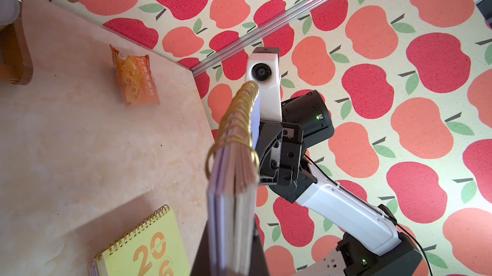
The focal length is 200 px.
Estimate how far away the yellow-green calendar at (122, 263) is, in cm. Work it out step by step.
Physical size: about 15.0 cm
Edges: (89, 274), (183, 246)
Size in the image = sqrt((183 - 89)^2 + (274 - 246)^2) = 98 px
Depth = focal length * physical size / size in the image = 200 * 15.0 / 98 = 30.6 cm
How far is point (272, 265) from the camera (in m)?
0.793
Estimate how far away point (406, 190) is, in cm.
64.2
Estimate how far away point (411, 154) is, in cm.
63.9
